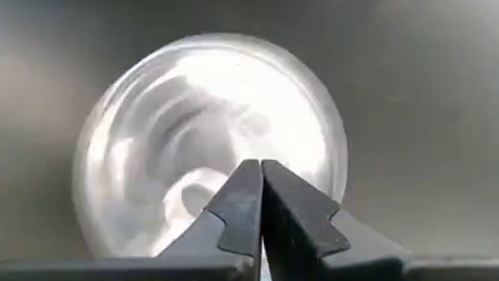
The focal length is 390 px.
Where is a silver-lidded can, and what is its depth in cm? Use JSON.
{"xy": [218, 103], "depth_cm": 13.6}
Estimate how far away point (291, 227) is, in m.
0.07
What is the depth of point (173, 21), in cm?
16.0
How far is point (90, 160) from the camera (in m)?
0.15
